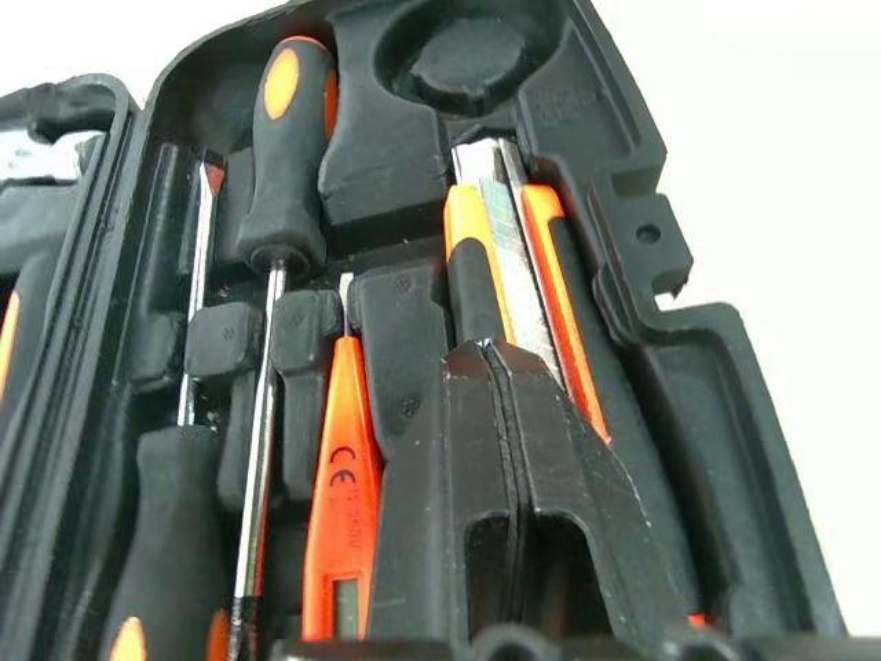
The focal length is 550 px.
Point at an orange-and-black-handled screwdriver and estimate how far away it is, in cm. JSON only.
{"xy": [344, 522], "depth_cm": 10.4}
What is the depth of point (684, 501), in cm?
9.5
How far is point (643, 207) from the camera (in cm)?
11.3
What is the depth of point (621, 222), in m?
0.113
